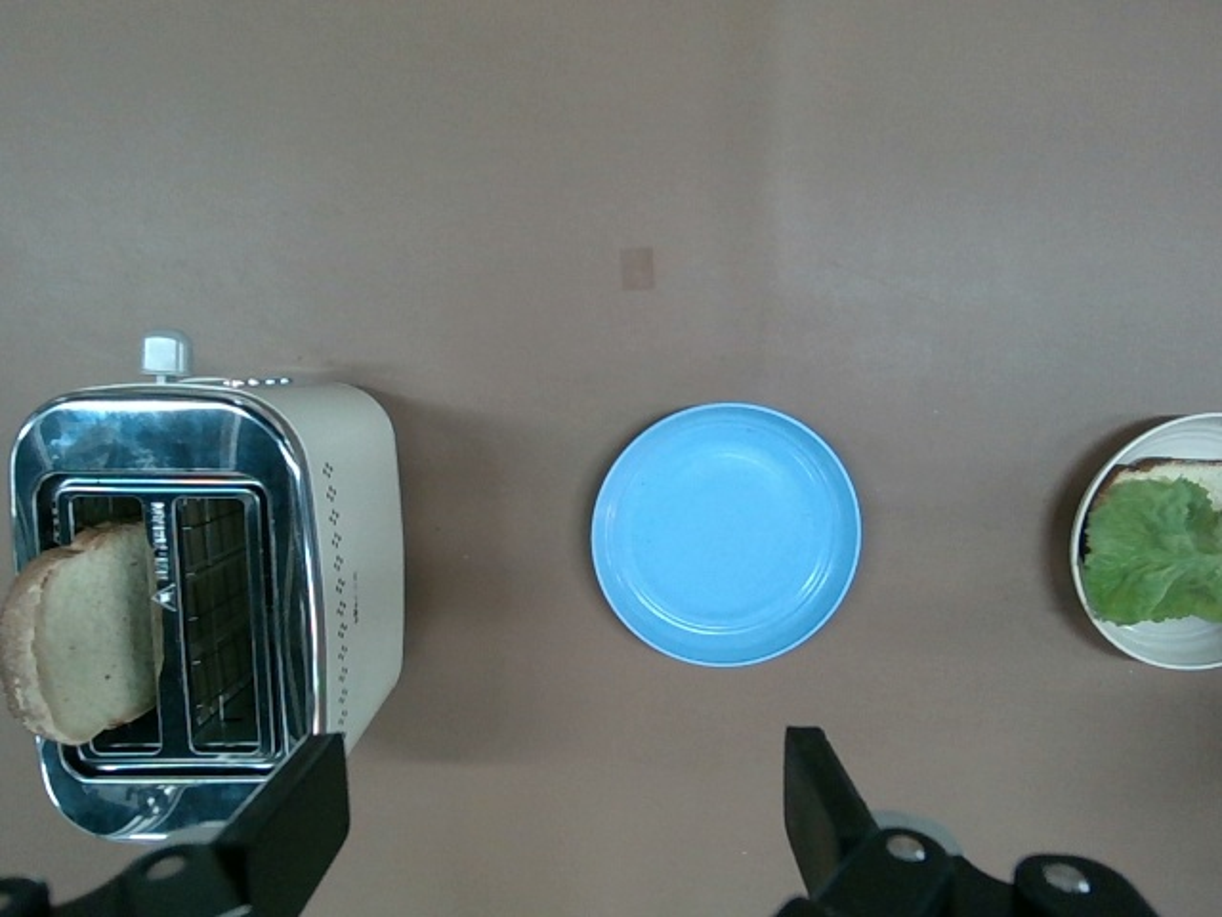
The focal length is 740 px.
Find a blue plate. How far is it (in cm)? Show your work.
Location: (728, 514)
Edges: (592, 534), (860, 534)
Apparent size = 860 - 592 = 268 px
Physical size ≈ 19.8 cm
Depth = focal length × physical size / apparent size = 740 × 19.8 / 268 = 54.7 cm
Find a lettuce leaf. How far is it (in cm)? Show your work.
Location: (1152, 568)
Edges: (1152, 480), (1152, 619)
Apparent size = 619 - 480 = 139 px
Physical size ≈ 10.6 cm
Depth = focal length × physical size / apparent size = 740 × 10.6 / 139 = 56.4 cm
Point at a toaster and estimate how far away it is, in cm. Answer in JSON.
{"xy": [260, 482], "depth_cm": 37.2}
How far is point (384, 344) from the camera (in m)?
0.543
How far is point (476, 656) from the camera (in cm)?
57.7
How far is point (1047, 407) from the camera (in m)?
0.559
